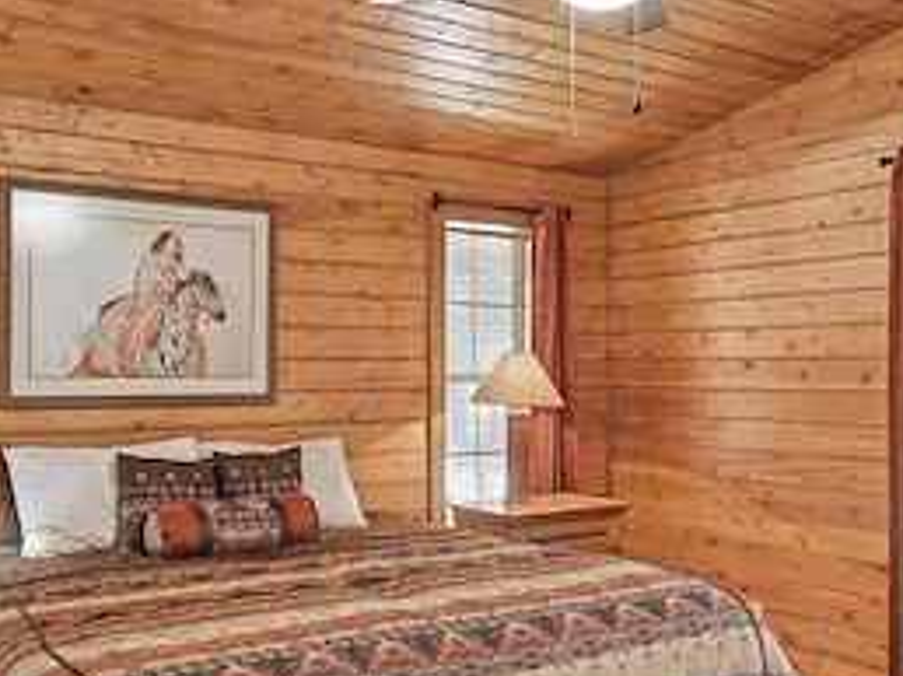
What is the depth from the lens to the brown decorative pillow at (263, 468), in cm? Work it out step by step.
Edge pixels: (213, 476), (302, 468)
Physical span across the line of sight ~ 32.5 cm
Span in the image = sqrt((302 - 213)**2 + (476 - 468)**2) = 89 px
Focal length ~ 1120 px
Depth = focal length * physical span / span in the image = 1120 * 32.5 / 89 = 409.0 cm
